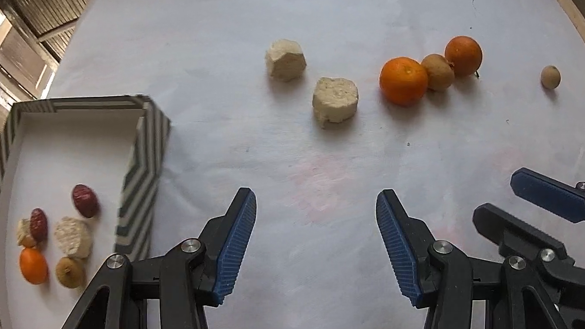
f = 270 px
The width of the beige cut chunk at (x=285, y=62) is 2.6 cm.
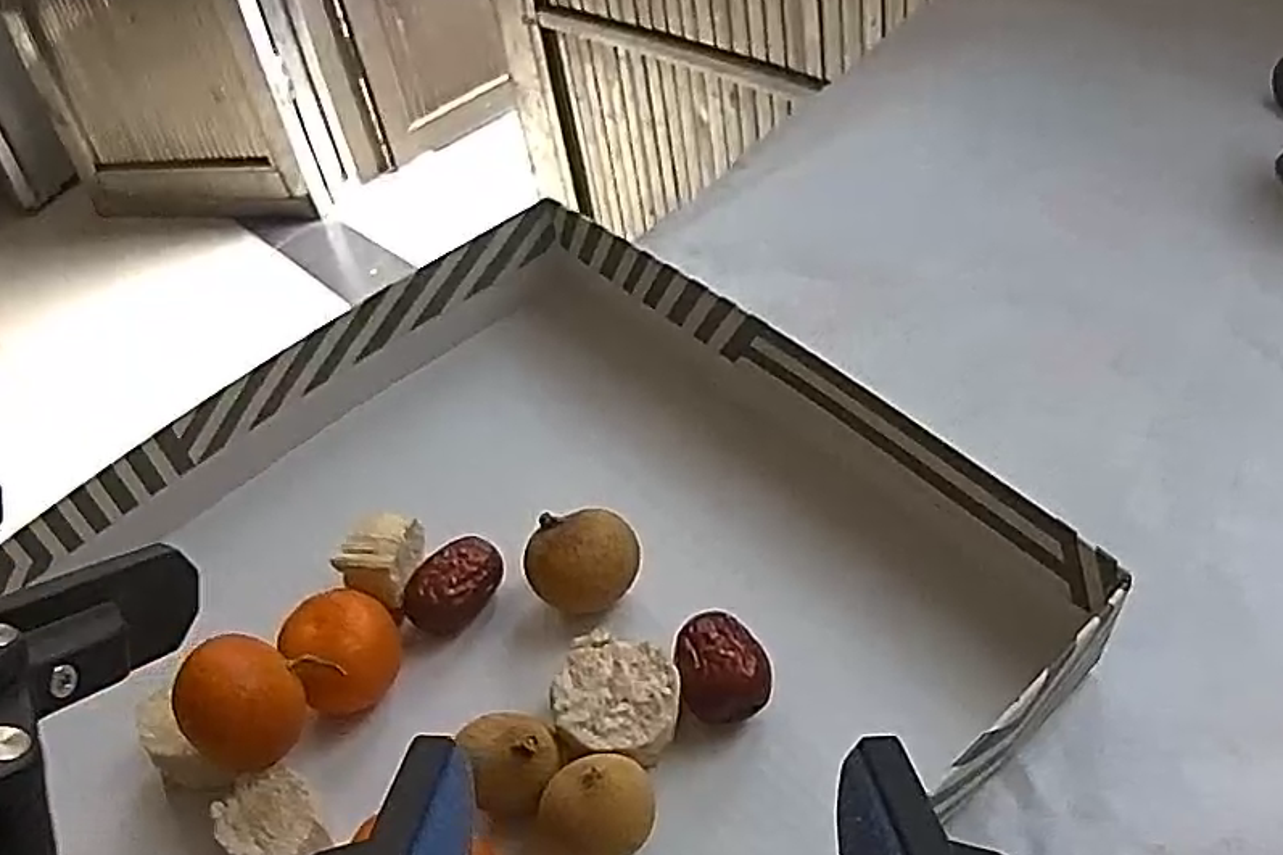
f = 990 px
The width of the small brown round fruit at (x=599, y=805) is 2.5 cm.
